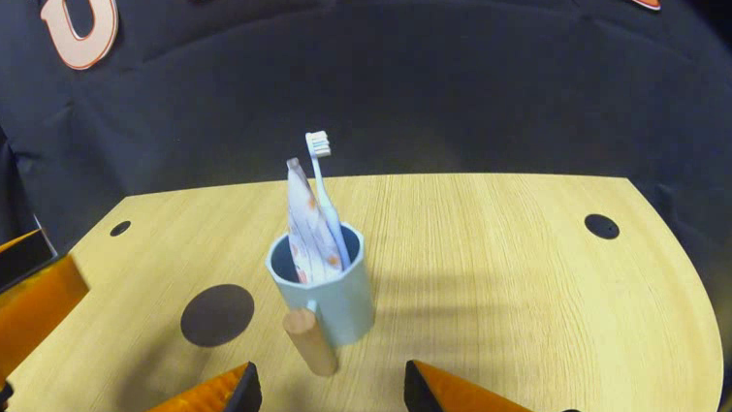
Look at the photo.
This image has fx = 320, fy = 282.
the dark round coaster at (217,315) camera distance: 0.297 m
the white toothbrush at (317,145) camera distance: 0.228 m
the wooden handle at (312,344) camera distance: 0.192 m
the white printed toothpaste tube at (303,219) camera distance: 0.220 m
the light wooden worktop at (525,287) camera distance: 0.283 m
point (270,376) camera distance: 0.234 m
